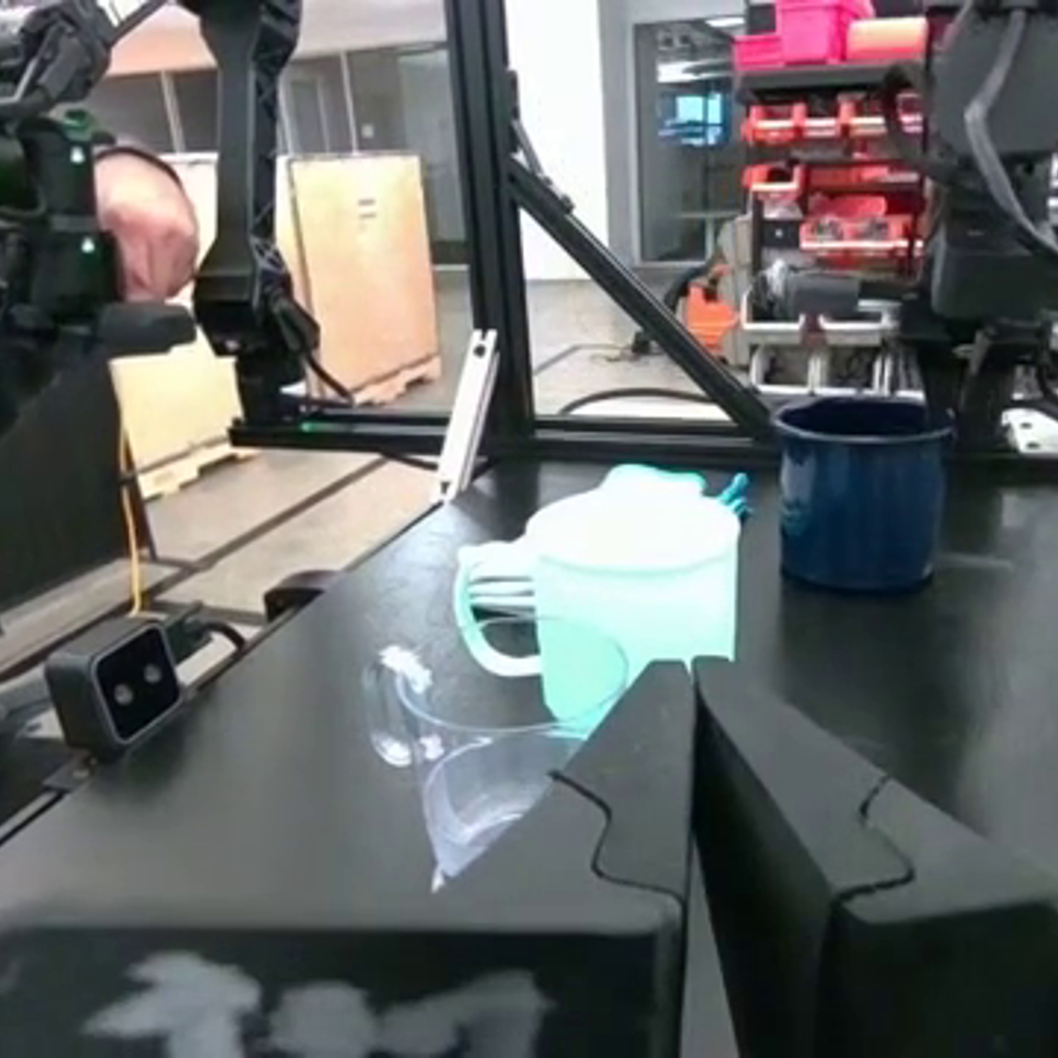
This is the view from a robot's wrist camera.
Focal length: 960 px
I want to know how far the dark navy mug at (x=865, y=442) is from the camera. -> It's about 49.6 centimetres away.
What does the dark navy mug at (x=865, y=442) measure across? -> Somewhere near 8.7 centimetres.
